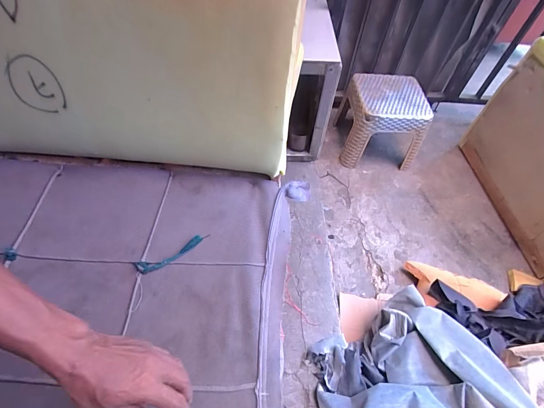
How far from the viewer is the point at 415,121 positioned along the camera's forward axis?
1.129 m

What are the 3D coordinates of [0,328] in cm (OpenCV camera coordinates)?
(-24.5, 11.2, 28.4)

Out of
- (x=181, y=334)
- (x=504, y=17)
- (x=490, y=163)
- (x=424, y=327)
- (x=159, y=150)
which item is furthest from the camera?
(x=490, y=163)

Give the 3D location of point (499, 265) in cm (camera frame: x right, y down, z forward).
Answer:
(79.4, 21.3, 109.5)

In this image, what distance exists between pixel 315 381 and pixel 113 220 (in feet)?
1.961

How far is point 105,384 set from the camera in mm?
324

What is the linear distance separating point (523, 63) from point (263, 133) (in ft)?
3.320

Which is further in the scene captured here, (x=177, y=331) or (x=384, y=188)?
(x=384, y=188)

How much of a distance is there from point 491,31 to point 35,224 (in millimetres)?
1514

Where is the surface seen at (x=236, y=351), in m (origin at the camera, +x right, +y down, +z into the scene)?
(-0.058, 0.244, 0.519)

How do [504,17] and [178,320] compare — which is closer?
[178,320]

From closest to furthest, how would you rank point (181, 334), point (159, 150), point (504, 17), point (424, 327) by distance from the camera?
point (181, 334) < point (159, 150) < point (424, 327) < point (504, 17)

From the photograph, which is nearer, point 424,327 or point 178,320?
point 178,320

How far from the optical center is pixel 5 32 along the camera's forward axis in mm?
508

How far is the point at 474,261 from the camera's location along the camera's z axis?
43.27 inches

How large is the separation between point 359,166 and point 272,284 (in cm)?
86.7

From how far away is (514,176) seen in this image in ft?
3.889

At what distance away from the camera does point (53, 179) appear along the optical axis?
0.681 m

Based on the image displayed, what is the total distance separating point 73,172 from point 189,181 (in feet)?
0.848

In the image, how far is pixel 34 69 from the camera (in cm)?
54.1

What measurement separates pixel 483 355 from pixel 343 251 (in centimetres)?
47.5

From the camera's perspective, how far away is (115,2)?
1.590ft

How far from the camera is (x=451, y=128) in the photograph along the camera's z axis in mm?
1477
